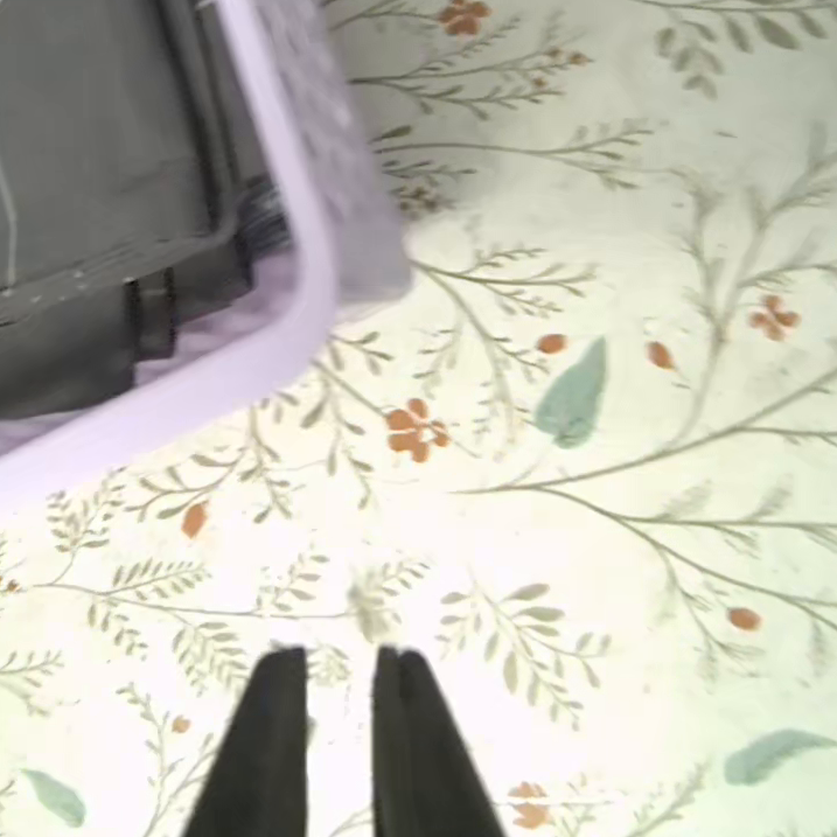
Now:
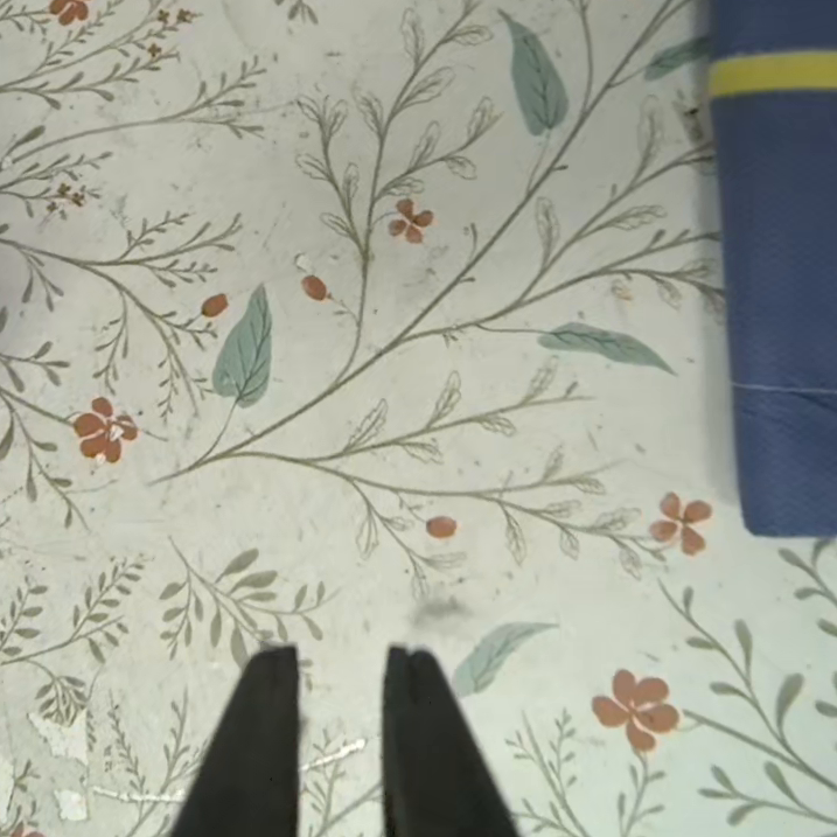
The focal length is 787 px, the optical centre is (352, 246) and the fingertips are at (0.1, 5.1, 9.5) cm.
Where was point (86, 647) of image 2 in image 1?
[358, 625]
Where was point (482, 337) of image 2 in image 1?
[826, 450]
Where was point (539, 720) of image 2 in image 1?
[807, 830]
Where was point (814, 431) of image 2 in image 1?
out of view
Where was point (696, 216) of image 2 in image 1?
out of view
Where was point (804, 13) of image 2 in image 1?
out of view
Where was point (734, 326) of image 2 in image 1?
out of view
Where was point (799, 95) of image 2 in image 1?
out of view
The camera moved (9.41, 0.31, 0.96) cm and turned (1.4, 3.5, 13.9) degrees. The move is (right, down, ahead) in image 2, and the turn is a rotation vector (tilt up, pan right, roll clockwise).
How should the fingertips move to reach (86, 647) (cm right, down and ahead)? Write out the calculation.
Same point in image 1: (358, 625)
Lens distortion: small
Corrected for the turn = (358, 625) rotated by (-1.4, -3.5, -13.9) degrees = (404, 641)
Disparity in x = 404 − 86 = 318 px
Pixels from centre = 404 − 352 = 52 px
Depth = (focal length × move right − pixels from centre × move ahead) / disparity = (787 × 9.41 − 52 × 0.96) / 318 = (7405.67 − 49.92) / 318 = 7355.75 / 318 = 23.1 cm
Right of the camera ≈ -7.8 cm
Down from the camera ≈ 11.0 cm
Offset = (right, down, depth) − fingertips = (-7.8, 11.0, 23.1) − (0.1, 5.1, 9.5) = (-7.9, 5.9, 13.6) cm
If I closed now, would that point be between the fingertips? no
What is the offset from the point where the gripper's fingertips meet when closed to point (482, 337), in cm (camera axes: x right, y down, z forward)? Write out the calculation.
Same point in image 1: (826, 450)
Lens distortion: small
Corrected for the turn = (826, 450) rotated by (-1.4, -3.5, -13.9) degrees = (801, 352)
Disparity in x = 801 − 482 = 319 px
Pixels from centre = 801 − 352 = 449 px
Depth = (focal length × move right − pixels from centre × move ahead) / disparity = (787 × 9.41 − 449 × 0.96) / 319 = (7405.67 − 431.04) / 319 = 6974.63 / 319 = 21.9 cm
Right of the camera = (x − centre x) × depth / focal length = (482 − 352) × 21.9 / 787 = 3.6 cm
Down from the camera = (y − centre y) × depth / focal length = (337 − 246) × 21.9 / 787 = 2.5 cm
Offset = (right, down, depth) − fingertips = (3.6, 2.5, 21.9) − (0.1, 5.1, 9.5) = (3.5, -2.6, 12.4) cm
If I closed now, would that point be between the fingertips? no
